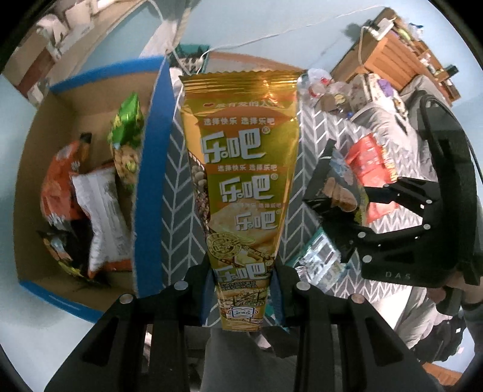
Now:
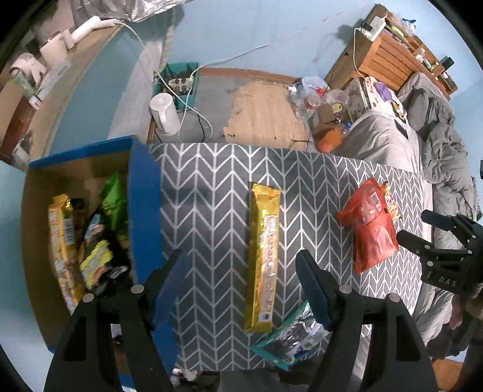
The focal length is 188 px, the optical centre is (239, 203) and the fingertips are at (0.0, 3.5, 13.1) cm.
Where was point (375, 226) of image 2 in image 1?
[374, 176]
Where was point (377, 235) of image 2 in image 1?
[376, 185]
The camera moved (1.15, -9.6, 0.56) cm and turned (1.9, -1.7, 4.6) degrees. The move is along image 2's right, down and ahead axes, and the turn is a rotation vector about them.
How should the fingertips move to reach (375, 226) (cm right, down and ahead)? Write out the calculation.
In image 1: (374, 176)
Lens distortion: too large to triangulate
Depth by eye ≈ 25.3 cm
Right of the camera ≈ 22.9 cm
Down from the camera ≈ 3.8 cm
From the fingertips = (right, down, depth) - fingertips = (22.9, 3.8, 25.3) - (0.0, 3.5, 13.1) = (22.9, 0.3, 12.2) cm
Between the fingers? no
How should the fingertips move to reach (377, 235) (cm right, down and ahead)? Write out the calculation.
In image 1: (376, 185)
Lens distortion: too large to triangulate
Depth by eye ≈ 25.2 cm
Right of the camera ≈ 23.4 cm
Down from the camera ≈ 5.5 cm
From the fingertips = (right, down, depth) - fingertips = (23.4, 5.5, 25.2) - (0.0, 3.5, 13.1) = (23.4, 2.0, 12.1) cm
Between the fingers? no
